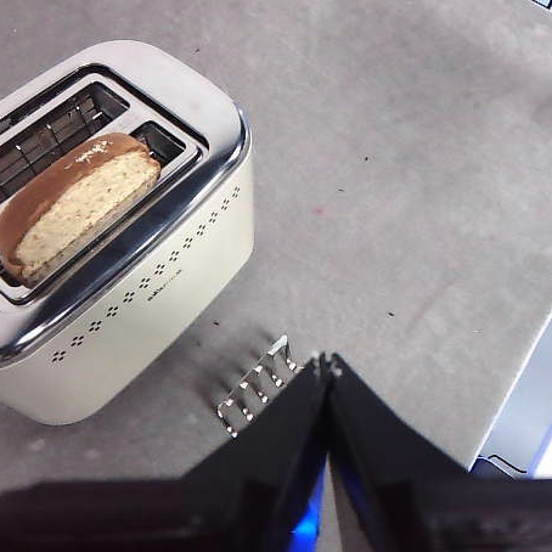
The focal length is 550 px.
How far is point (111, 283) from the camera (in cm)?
33.8
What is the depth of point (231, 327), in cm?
51.3
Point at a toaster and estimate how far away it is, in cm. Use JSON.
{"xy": [51, 348], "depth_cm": 32.9}
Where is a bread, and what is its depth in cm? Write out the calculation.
Location: (83, 192)
Endpoints: (1, 260), (141, 143)
Size in pixels = √((141 − 1)² + (260 − 143)²) = 182 px
True size ≈ 10.4 cm
Distance from the camera = focal length × true size ÷ size in pixels = 550 × 10.4 ÷ 182 = 31.4 cm
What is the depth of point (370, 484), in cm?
7.7
